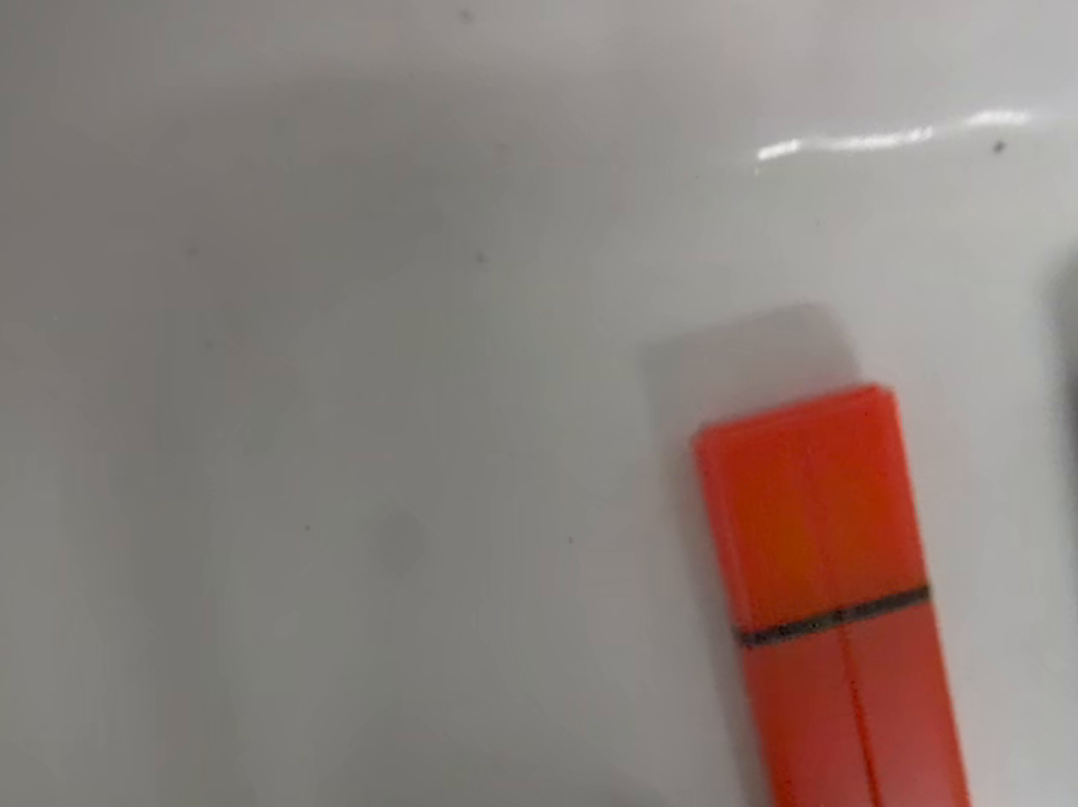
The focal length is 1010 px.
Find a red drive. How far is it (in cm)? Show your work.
Location: (813, 515)
Edge pixels: (759, 738), (949, 698)
Size in pixels = sqrt((949 - 759)^2 + (738 - 698)^2) = 194 px
Actual size: about 1.7 cm
Distance = focal length * actual size / size in pixels = 1010 * 1.7 / 194 = 8.9 cm
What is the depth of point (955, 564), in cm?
9.0
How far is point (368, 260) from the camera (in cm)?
8.5
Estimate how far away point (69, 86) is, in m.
0.082
